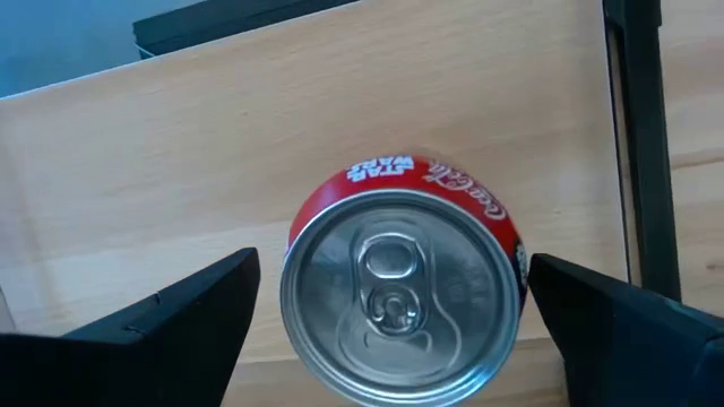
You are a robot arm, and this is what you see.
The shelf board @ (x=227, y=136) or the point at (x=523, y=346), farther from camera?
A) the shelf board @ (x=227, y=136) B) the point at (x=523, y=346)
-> B
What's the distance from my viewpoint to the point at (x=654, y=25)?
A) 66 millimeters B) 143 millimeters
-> B
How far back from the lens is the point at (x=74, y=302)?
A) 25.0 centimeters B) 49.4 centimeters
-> A
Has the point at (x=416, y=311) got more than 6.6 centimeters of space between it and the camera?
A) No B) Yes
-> B
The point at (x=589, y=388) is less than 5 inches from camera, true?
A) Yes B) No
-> A
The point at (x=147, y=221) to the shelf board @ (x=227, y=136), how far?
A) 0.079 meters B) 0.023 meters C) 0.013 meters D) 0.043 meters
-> A
